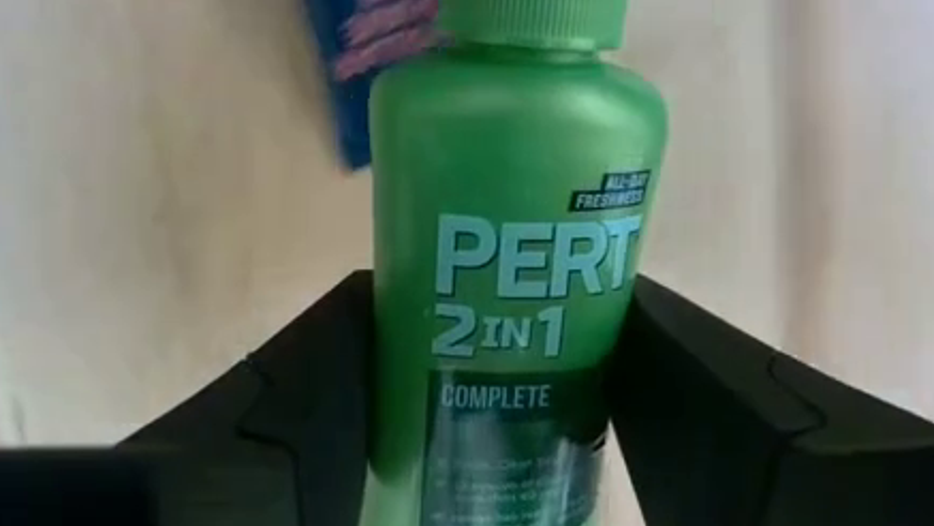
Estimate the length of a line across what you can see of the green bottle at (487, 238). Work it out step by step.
Actual size: about 3.4 cm
Edge pixels: (374, 234), (640, 245)
Apparent size = sqrt((640 - 374)^2 + (245 - 234)^2) = 266 px
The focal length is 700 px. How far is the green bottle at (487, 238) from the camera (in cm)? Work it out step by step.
Distance from the camera = focal length * actual size / apparent size = 700 * 3.4 / 266 = 8.9 cm
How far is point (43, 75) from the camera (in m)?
0.138
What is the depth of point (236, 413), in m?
0.063
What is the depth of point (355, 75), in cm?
13.6
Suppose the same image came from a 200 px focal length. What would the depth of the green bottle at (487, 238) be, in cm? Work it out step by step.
Distance from the camera = focal length * actual size / apparent size = 200 * 3.4 / 266 = 2.6 cm
